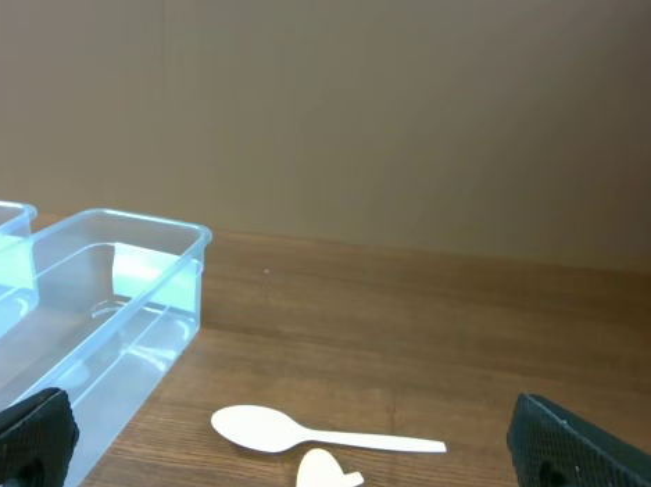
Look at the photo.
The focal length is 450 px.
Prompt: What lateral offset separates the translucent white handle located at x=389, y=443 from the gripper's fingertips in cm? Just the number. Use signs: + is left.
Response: -6.9

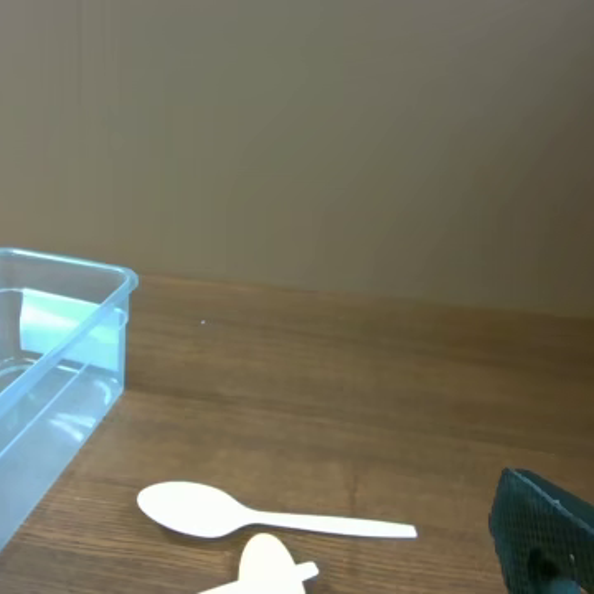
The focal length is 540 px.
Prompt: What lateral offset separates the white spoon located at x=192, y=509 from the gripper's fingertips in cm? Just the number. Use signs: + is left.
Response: 2.5

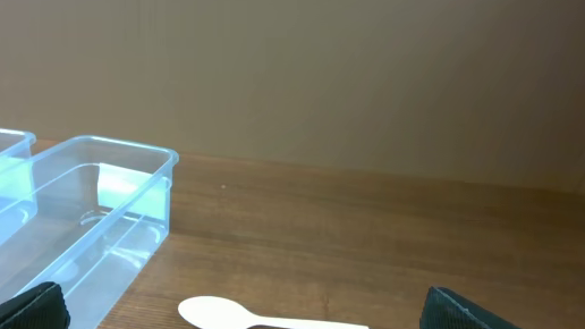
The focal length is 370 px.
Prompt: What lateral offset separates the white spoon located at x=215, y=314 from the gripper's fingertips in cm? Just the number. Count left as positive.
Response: 2.5

